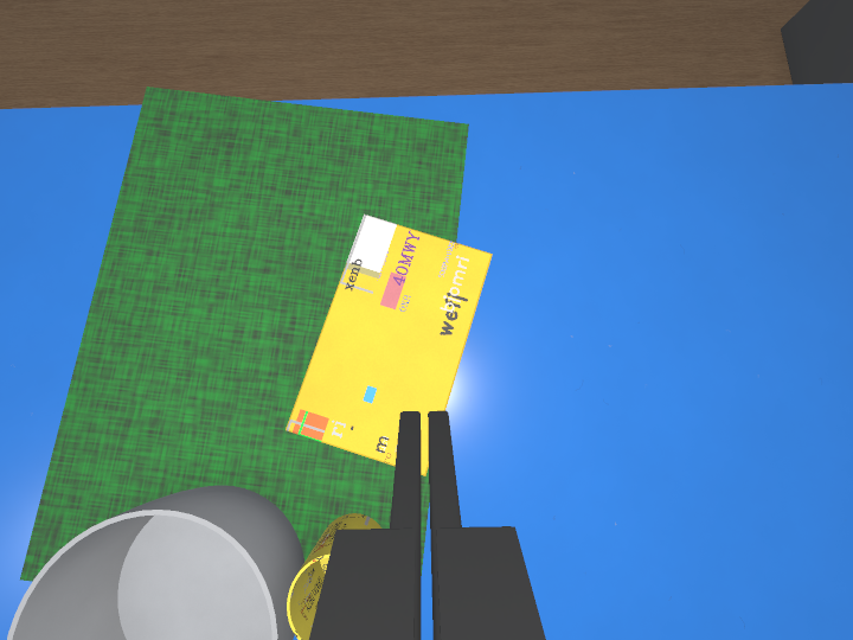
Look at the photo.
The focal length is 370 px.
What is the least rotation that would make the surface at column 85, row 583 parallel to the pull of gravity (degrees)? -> 5
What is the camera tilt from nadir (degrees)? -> 9
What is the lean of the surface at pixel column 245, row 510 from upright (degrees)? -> 4
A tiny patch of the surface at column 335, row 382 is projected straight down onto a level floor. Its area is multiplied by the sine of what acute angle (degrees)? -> 90
